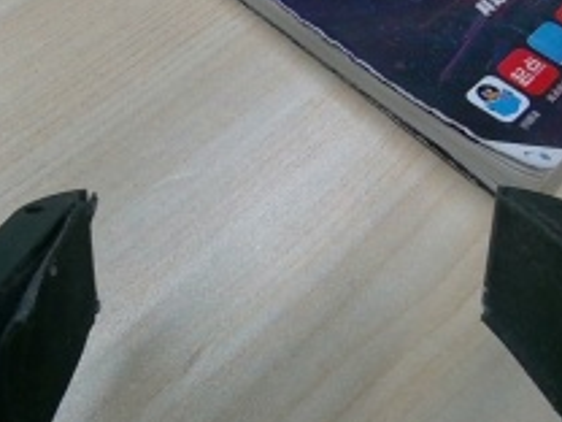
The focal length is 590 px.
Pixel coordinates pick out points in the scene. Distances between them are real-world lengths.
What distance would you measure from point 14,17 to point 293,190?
9.5 centimetres

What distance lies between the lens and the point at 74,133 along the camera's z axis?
0.14 metres

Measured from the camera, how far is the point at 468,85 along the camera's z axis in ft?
0.49

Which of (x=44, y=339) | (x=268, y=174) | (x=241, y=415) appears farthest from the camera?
(x=268, y=174)

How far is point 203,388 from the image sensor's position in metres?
0.12

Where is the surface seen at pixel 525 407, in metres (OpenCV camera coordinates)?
(0.050, 0.040, 0.125)

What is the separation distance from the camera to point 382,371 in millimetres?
126

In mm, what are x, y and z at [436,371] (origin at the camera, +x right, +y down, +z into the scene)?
(32, 34, 127)

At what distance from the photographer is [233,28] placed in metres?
0.16

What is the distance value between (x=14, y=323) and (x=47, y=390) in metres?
0.01

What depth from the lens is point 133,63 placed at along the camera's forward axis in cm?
15.6

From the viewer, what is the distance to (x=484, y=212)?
0.473 ft

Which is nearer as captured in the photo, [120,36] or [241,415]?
[241,415]

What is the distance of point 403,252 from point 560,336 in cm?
5.9

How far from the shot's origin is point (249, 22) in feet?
0.54

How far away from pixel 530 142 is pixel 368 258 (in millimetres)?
48

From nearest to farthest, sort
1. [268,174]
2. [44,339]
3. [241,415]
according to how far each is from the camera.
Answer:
[44,339]
[241,415]
[268,174]

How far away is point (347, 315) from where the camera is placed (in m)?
0.13

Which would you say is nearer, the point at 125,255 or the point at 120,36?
the point at 125,255

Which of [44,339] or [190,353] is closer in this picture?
[44,339]

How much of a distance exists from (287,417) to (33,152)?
87 mm

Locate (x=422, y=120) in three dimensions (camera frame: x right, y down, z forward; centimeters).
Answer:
(3.5, -2.2, 14.6)
